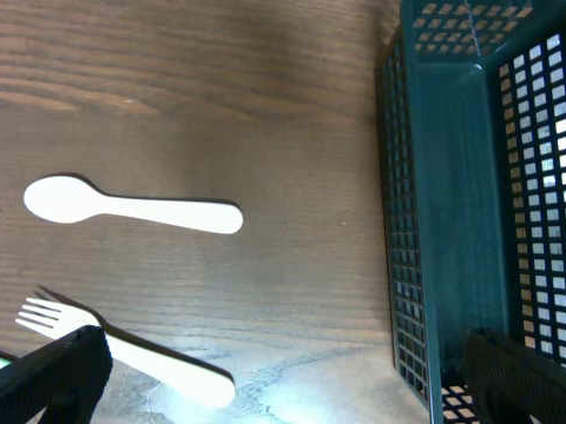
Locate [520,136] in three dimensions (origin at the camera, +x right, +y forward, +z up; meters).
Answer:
(0.188, 0.302, 0.060)

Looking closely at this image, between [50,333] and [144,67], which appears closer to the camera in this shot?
[50,333]

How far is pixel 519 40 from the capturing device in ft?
0.963

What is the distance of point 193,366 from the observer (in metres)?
0.285

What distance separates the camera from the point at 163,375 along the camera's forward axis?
11.07 inches

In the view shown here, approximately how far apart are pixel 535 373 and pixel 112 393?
28.7 cm

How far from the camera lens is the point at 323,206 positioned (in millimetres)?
310

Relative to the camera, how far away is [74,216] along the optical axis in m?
0.284

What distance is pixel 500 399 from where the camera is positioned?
0.271ft

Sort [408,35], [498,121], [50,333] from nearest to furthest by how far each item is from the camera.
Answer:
[408,35] → [50,333] → [498,121]

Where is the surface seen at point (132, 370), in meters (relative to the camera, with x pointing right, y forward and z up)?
(-0.111, 0.280, -0.117)

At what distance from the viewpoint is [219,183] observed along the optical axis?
30.1cm

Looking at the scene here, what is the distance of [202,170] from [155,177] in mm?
36

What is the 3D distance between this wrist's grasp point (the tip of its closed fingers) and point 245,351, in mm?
212

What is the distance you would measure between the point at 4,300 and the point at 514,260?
0.392m

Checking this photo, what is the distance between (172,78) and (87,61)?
65 millimetres

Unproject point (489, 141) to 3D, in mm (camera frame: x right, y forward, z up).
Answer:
(179, 329, 61)

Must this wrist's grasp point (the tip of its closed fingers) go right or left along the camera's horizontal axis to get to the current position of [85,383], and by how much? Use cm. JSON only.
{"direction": "left", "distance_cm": 4.7}

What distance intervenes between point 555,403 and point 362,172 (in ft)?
0.852

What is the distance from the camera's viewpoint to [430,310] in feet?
0.726

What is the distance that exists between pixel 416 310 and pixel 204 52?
25.0 cm

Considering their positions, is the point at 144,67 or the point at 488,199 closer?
the point at 144,67

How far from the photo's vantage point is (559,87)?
0.265 metres

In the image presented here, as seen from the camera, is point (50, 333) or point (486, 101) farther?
point (486, 101)

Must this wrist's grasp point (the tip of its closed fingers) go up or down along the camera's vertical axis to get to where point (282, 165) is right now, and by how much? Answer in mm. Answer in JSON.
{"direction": "up", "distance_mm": 71}

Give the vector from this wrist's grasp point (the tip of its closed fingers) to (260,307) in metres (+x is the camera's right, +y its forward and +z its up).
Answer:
(-0.017, 0.202, -0.041)

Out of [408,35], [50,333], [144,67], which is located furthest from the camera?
[144,67]
